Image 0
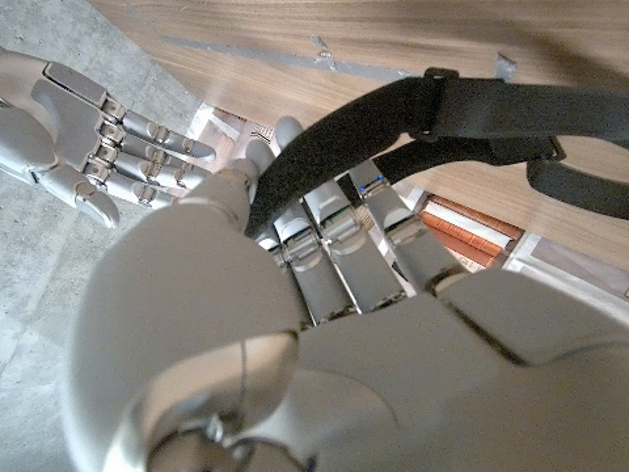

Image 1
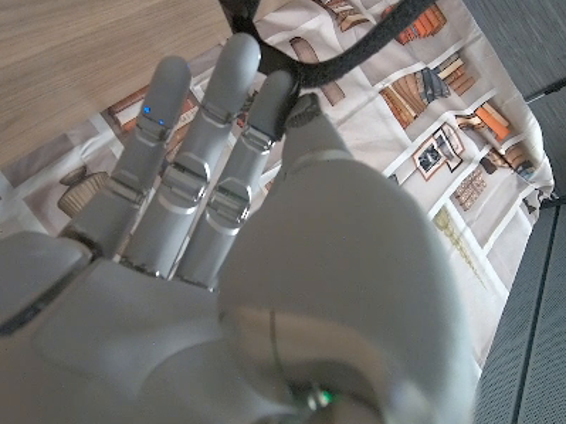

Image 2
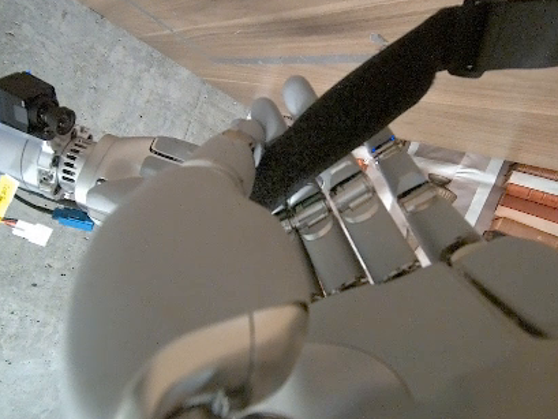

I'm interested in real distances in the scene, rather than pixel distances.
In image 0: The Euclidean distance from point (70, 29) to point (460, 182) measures 81.3 cm.
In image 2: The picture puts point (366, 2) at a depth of 25.2 cm.
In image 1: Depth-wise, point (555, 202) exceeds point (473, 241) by 121.4 cm.
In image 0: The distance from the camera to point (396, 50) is 25.3 cm.
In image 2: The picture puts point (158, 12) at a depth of 50.2 cm.
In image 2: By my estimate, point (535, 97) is 26.7 cm from the camera.
